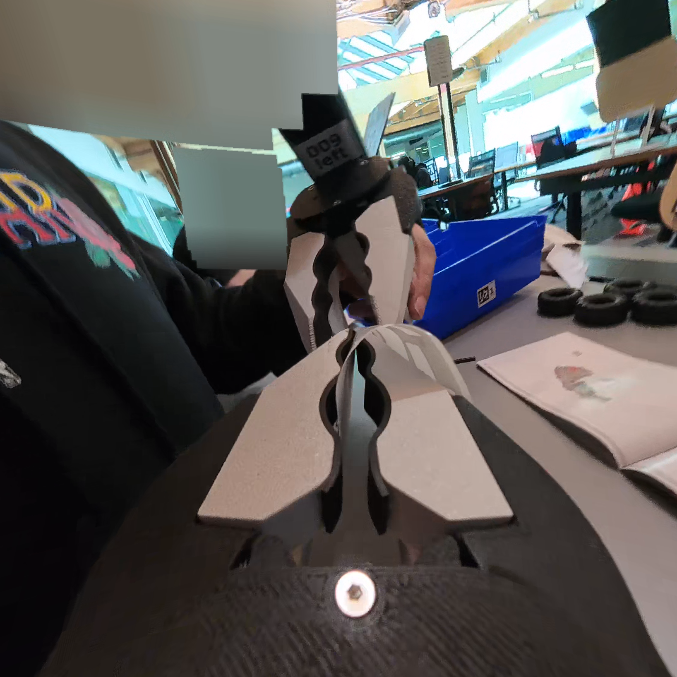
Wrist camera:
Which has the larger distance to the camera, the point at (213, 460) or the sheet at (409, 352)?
The sheet at (409, 352) is further.
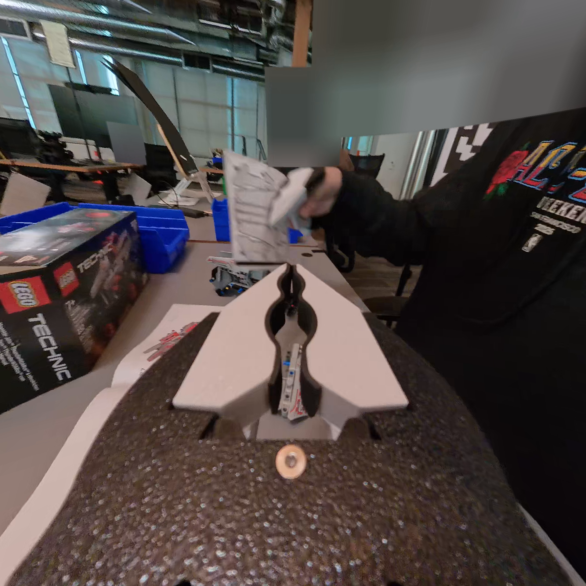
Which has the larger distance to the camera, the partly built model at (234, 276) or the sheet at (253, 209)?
The partly built model is further.
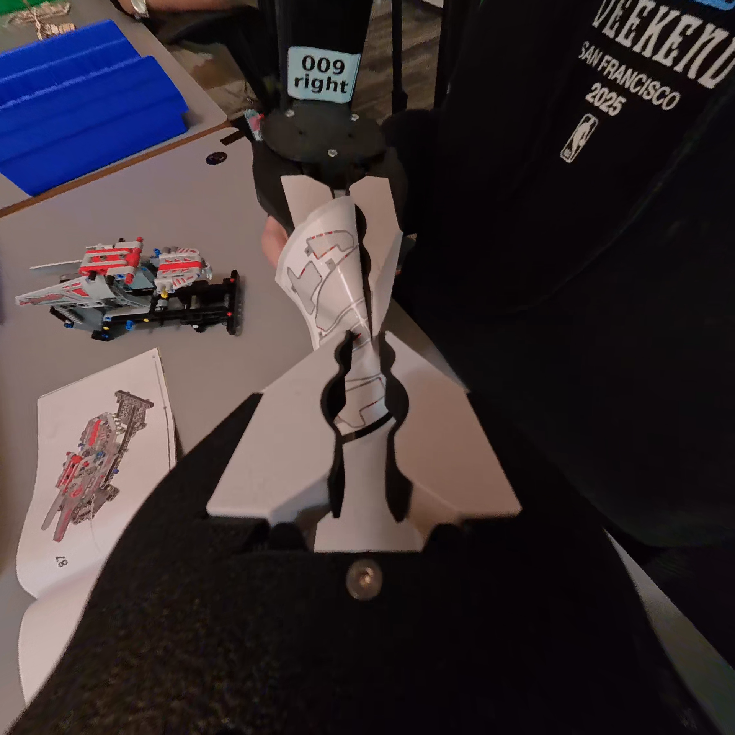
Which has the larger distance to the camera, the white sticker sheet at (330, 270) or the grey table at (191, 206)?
The grey table is further.
